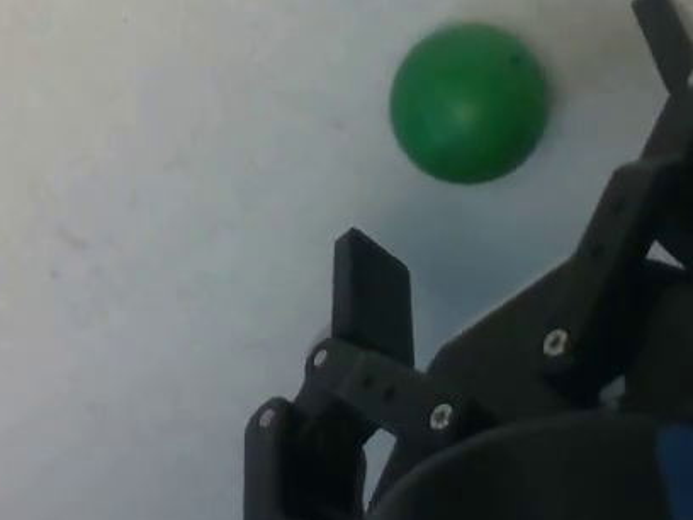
Query: Checking: how far is the spot at (x=286, y=90) from my camera right now, in centimetres? Don't use digits.
Result: Thirty-one centimetres.
Query: Checking: how far is the spot at (x=248, y=357) from my camera right now, in centimetres? Don't use digits.
Result: Thirty-eight centimetres.
Query: Checking: how far is the ball @ (x=469, y=101) from my camera right now, in centimetres? Don't use digits.
Result: Twenty-seven centimetres.
Query: Checking: how far is the spot at (x=201, y=417) from my camera right now, in centimetres? Don't use digits.
Result: Forty centimetres.
Query: Checking: how far is the spot at (x=65, y=291) from my camera right now, in centimetres? Don't use digits.
Result: Thirty-six centimetres.
Query: Checking: how far is the spot at (x=51, y=4) from my camera right now, in centimetres? Don't use digits.
Result: Thirty centimetres.
